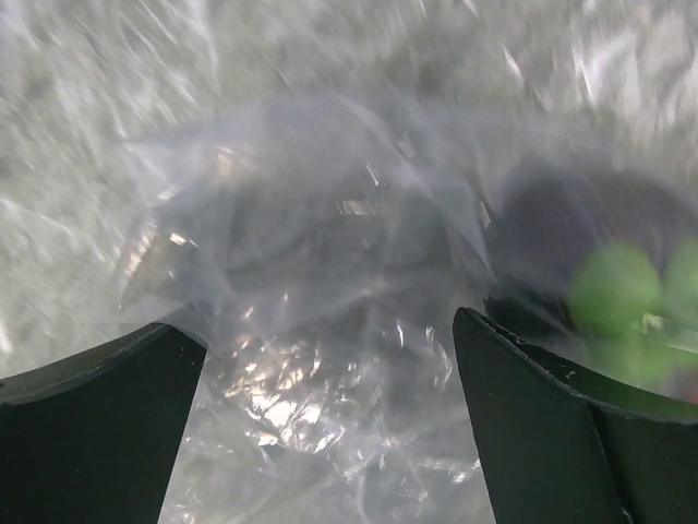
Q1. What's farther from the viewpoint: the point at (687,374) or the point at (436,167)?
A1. That would be the point at (687,374).

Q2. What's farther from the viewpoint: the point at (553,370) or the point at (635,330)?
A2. That would be the point at (635,330).

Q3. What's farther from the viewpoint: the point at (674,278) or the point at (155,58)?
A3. That would be the point at (674,278).

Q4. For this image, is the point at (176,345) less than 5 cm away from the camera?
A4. No.

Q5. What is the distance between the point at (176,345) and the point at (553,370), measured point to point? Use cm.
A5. Approximately 9.8 cm.

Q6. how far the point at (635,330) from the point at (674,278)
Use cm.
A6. ~2.6 cm

